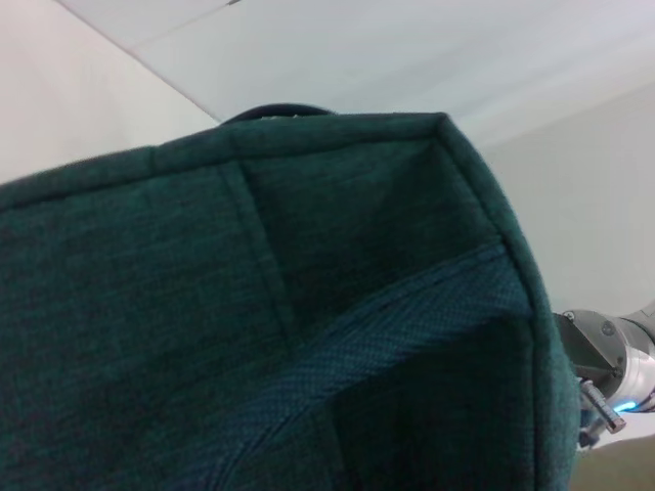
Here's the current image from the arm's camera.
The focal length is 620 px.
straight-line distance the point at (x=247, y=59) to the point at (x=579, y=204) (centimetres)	110.9
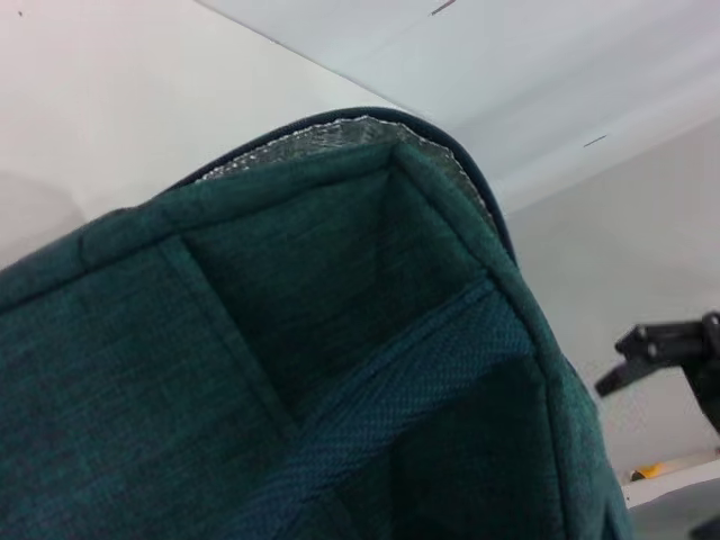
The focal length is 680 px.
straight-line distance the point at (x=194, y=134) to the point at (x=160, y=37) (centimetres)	6.6
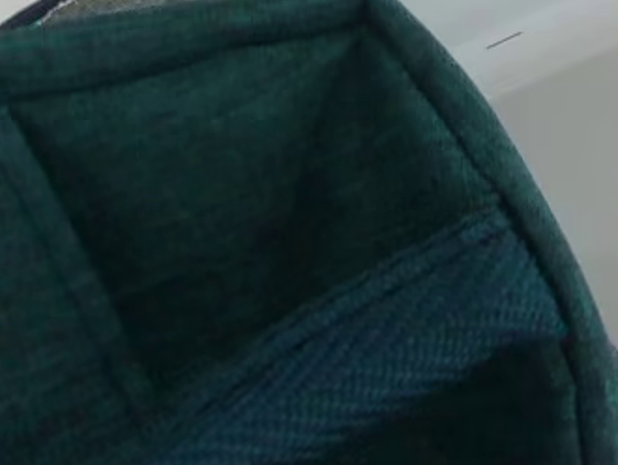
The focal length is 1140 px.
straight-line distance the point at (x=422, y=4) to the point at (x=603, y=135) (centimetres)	62.6
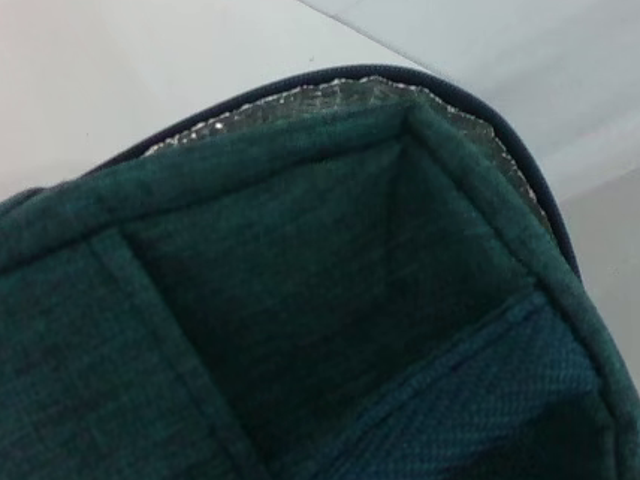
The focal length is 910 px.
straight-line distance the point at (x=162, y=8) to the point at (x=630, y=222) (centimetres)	126.2
